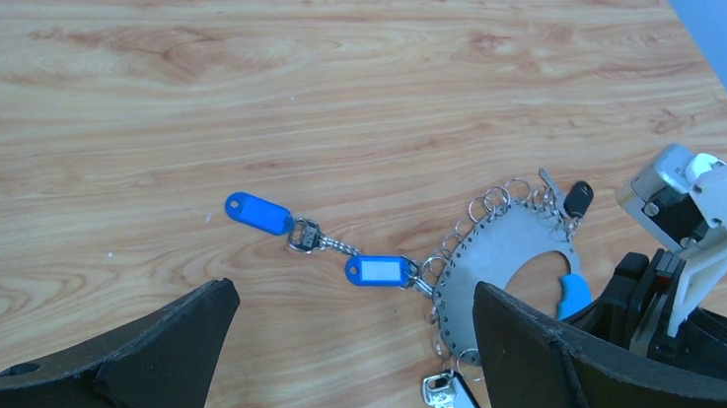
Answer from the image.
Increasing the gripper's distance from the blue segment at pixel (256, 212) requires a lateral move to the right.
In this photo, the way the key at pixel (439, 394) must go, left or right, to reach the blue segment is left.
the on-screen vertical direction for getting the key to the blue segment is up
